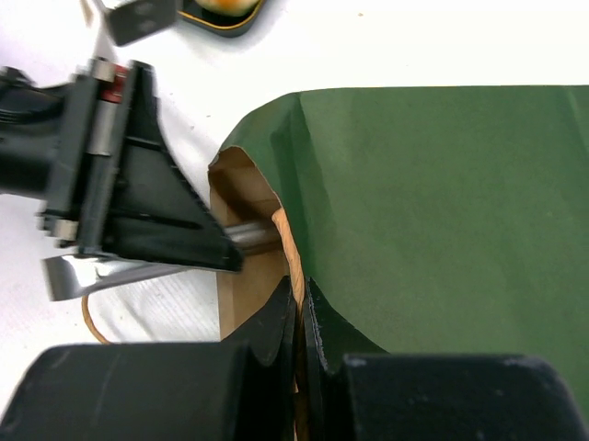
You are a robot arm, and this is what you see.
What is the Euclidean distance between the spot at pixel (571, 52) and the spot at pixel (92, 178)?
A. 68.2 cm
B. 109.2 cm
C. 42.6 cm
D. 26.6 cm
C
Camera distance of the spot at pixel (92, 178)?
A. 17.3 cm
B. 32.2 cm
A
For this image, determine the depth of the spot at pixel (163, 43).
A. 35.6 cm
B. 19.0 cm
A
